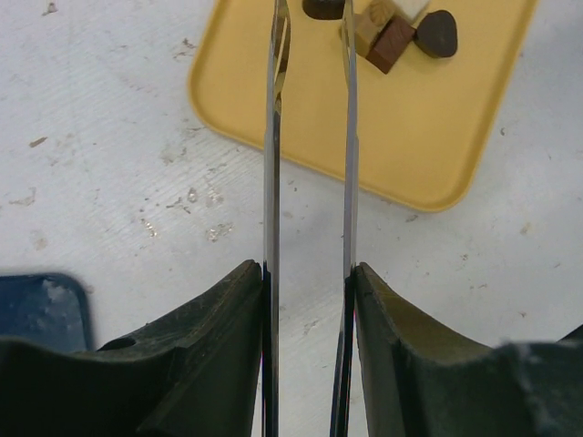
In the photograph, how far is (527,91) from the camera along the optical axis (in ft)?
0.99

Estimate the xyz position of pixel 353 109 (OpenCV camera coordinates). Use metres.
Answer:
(0.048, -0.082, 0.296)

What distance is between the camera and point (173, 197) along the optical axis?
0.29m

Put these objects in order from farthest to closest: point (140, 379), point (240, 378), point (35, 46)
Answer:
point (35, 46), point (240, 378), point (140, 379)

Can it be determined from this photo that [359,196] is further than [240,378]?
Yes

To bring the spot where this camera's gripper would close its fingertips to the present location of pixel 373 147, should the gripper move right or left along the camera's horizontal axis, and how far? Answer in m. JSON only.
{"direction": "right", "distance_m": 0.056}

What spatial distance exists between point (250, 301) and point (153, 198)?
20.3 cm

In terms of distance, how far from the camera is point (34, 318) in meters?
0.29

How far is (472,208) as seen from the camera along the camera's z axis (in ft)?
1.00

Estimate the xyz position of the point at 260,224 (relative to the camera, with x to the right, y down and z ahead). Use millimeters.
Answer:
(-22, 4, 298)

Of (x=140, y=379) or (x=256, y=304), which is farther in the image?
(x=256, y=304)

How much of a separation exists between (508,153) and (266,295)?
258 millimetres

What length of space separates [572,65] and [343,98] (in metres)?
0.19

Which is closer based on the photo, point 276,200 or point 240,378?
point 240,378

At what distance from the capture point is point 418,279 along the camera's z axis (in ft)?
1.00

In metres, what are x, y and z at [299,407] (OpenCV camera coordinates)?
(0.006, 0.147, 0.304)

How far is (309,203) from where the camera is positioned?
29.9 centimetres

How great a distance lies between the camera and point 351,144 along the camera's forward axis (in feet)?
0.97

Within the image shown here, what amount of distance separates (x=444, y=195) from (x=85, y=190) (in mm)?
267

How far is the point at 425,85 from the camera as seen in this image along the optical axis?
297mm

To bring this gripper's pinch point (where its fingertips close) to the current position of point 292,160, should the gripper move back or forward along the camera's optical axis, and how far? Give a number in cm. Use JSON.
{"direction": "forward", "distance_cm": 13.6}

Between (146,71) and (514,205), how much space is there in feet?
0.98

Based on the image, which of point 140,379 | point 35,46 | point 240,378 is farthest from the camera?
point 35,46

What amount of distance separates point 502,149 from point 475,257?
8.9 cm

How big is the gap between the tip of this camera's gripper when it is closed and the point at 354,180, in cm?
16.0

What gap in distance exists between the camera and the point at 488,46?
11.74 inches

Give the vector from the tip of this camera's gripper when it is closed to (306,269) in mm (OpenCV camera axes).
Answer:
(6, 20, 152)
